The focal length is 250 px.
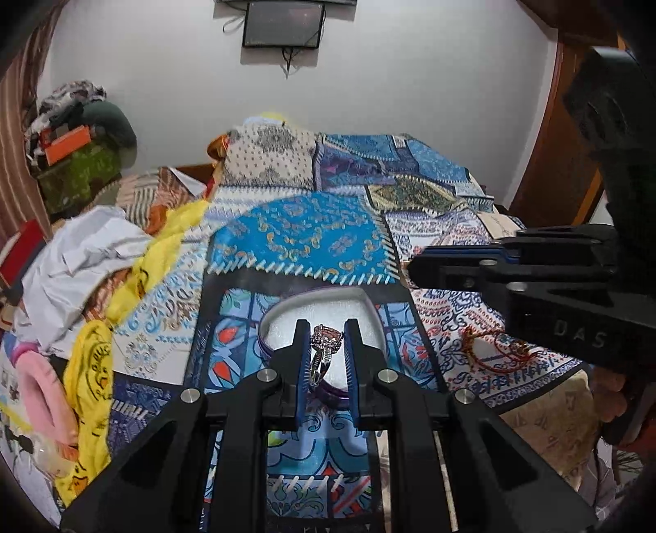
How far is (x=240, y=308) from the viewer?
0.218m

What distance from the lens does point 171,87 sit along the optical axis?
3.093 ft

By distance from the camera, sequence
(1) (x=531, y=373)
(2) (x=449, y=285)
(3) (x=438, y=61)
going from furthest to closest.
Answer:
(3) (x=438, y=61)
(1) (x=531, y=373)
(2) (x=449, y=285)

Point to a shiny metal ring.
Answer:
(323, 352)

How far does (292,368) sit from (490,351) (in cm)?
17.6

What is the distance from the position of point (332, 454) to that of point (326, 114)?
151.5 cm

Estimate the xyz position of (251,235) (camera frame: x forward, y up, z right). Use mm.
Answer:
(276, 33, -88)

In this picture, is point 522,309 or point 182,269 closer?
point 522,309

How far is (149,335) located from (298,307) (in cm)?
16.8

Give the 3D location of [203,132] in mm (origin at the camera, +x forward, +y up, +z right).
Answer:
(1192, 771, -733)

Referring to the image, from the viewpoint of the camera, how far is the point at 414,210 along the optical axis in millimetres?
388

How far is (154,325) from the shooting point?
21.4 cm

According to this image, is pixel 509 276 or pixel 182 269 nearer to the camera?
pixel 509 276

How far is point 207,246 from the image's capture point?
262mm

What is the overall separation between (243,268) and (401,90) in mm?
1520

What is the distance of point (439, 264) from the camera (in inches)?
4.33

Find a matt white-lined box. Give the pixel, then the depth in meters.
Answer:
(286, 317), 0.201 meters

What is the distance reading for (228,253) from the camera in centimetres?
26.0

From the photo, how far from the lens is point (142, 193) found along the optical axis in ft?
2.316
